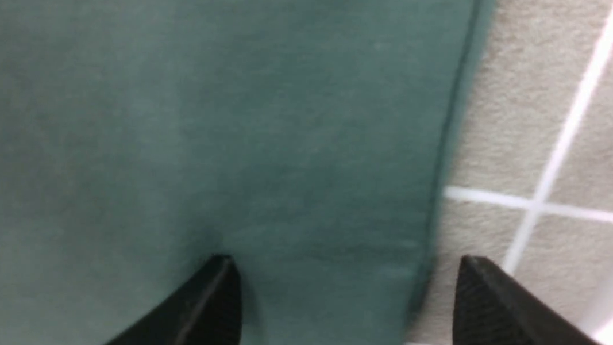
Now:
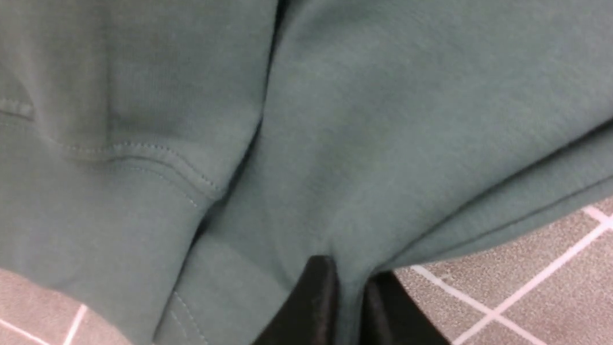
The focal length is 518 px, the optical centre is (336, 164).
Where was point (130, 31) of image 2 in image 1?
out of view
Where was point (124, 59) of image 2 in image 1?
out of view
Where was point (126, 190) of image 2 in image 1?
out of view
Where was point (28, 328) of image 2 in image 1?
out of view
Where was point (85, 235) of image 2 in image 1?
out of view
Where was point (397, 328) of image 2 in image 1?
on the gripper
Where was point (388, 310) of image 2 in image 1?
on the gripper
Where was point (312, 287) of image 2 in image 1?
on the gripper
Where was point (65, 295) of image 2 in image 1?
out of view
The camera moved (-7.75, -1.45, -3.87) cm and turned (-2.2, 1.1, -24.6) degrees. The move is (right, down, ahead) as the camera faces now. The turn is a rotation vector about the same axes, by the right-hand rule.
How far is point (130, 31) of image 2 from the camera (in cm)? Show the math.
In image 1: out of view, so can't triangulate
Depth by eye ≈ 13.5 cm
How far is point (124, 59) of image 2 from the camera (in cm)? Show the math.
In image 1: out of view, so can't triangulate
Depth by eye ≈ 14.0 cm
